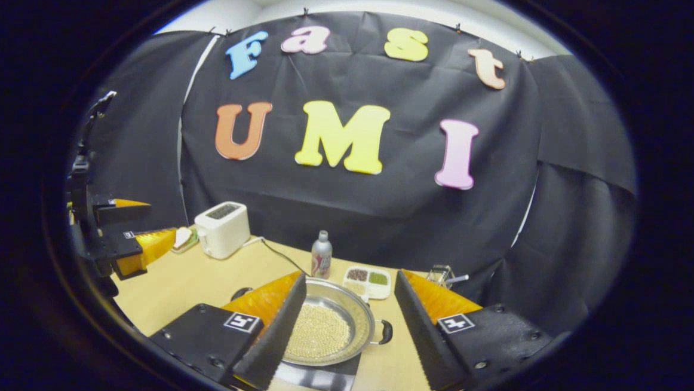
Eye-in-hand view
[request] Is the pot at (x=330, y=333) farther from the camera than the spot at pixel (x=388, y=106), or is it the other way around?
[reply] The farther one is the spot at pixel (x=388, y=106).
[request] Is the spot at pixel (x=424, y=95) farther from the camera than the spot at pixel (x=260, y=323), or is it the other way around?
[reply] The farther one is the spot at pixel (x=424, y=95).
[request] Is the spot at pixel (x=215, y=286) farther from the camera than the spot at pixel (x=256, y=153), or is it the other way around?
[reply] The farther one is the spot at pixel (x=256, y=153).
[request] Is the spot at pixel (x=422, y=234) farther from the camera than the spot at pixel (x=229, y=265), or is it the other way around?
[reply] The farther one is the spot at pixel (x=422, y=234).
[request] Tell me how far it is between the spot at pixel (x=422, y=234) and the pot at (x=330, y=333).
[reply] ~22.3 inches
[request] Between the spot at pixel (x=260, y=323) and the spot at pixel (x=424, y=95), what's the distance?
[reply] About 33.8 inches apart.
